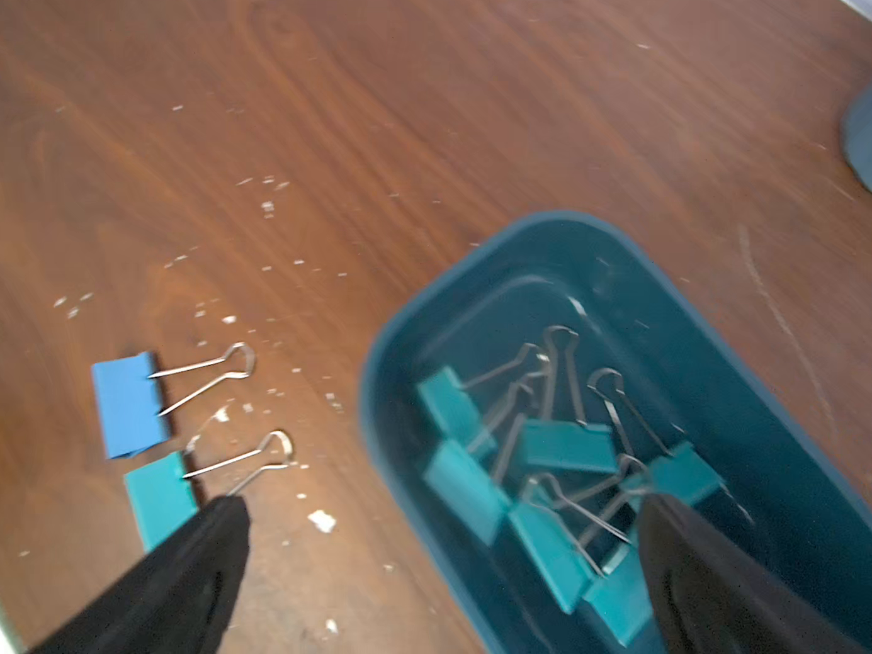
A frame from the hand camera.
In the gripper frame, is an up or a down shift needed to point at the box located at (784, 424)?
down
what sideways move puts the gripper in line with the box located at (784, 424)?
16.5 centimetres right
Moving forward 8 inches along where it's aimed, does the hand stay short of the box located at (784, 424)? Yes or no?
no
